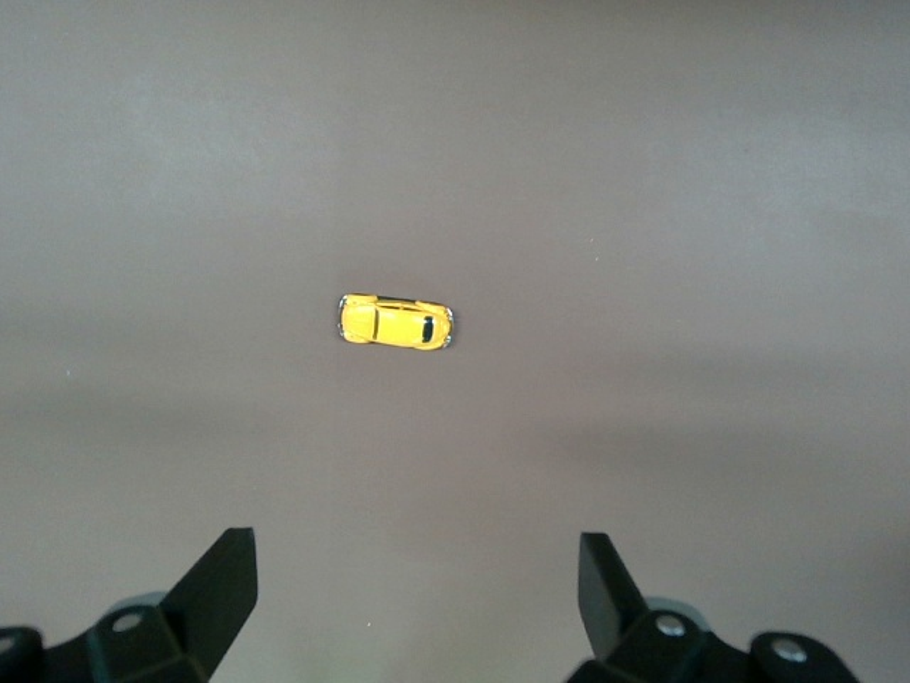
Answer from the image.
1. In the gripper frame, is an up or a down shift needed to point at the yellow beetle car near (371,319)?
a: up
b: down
a
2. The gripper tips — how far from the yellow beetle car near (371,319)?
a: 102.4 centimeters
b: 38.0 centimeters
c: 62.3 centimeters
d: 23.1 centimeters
b
